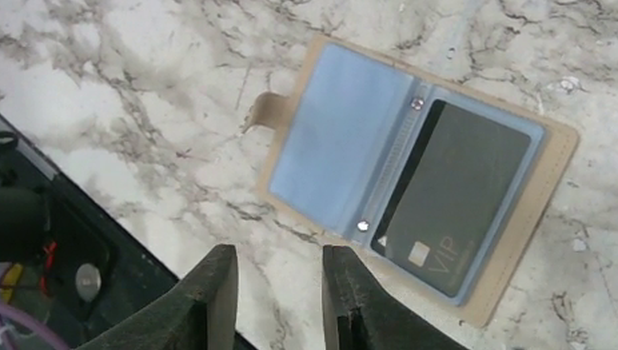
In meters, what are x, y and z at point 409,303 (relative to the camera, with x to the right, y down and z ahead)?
(0.052, 0.067, 0.300)

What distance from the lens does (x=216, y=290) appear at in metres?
0.110

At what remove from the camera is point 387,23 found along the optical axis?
0.321 meters

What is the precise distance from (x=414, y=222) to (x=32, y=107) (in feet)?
1.267

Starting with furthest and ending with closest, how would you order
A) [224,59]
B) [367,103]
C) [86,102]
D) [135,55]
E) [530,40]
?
1. [86,102]
2. [135,55]
3. [224,59]
4. [367,103]
5. [530,40]

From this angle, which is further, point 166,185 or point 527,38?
point 166,185

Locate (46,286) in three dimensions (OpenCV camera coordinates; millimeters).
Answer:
(-221, 93, 481)

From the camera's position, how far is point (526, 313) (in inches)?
10.59

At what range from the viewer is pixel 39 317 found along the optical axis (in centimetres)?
49.0

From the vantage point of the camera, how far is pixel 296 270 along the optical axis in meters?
0.344

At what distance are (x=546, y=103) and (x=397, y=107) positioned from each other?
72 mm

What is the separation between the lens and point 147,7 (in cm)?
43.8

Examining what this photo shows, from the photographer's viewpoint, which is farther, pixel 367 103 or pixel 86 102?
pixel 86 102

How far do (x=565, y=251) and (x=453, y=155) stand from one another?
68 mm

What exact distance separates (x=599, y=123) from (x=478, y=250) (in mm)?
79

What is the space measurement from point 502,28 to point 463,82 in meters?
0.031

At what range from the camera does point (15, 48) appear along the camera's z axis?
1.783ft

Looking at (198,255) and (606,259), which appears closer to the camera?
(606,259)

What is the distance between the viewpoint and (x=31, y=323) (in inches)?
19.12

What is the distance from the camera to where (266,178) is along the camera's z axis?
349mm

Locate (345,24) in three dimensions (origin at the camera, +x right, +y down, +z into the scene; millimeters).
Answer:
(21, -87, 337)

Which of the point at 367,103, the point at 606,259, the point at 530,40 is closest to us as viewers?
the point at 606,259

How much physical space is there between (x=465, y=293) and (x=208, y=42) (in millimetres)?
238
